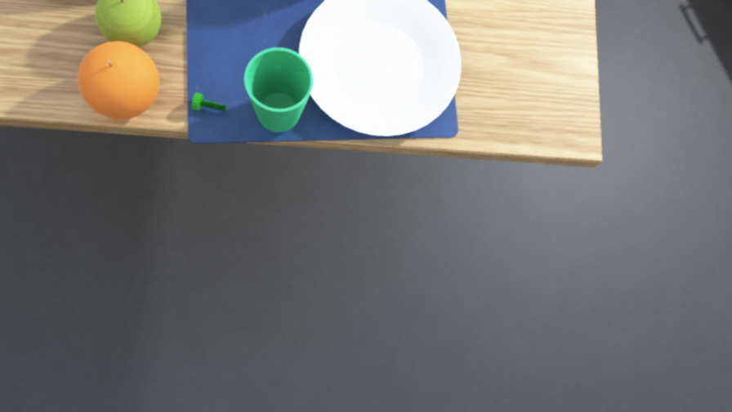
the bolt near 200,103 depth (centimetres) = 79.7
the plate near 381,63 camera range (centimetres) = 84.7
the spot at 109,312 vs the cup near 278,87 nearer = cup near 278,87
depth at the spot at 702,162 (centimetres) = 170.0
